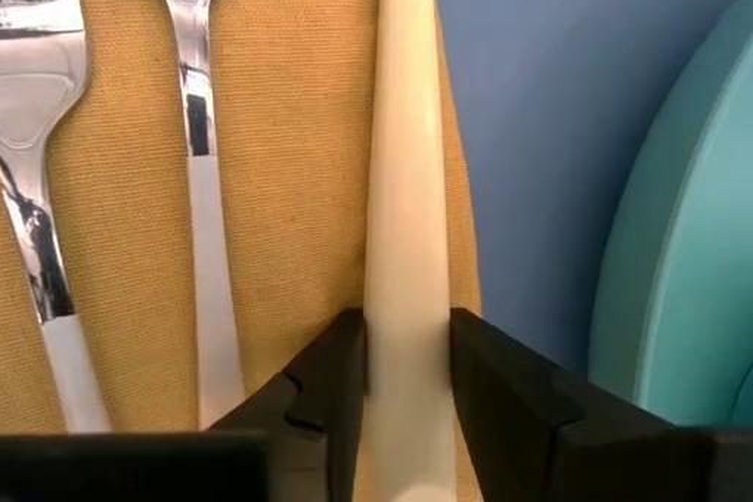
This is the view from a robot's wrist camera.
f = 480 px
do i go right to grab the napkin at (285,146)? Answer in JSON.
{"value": false}

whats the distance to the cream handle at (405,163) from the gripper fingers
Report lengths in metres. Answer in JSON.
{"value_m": 0.037}

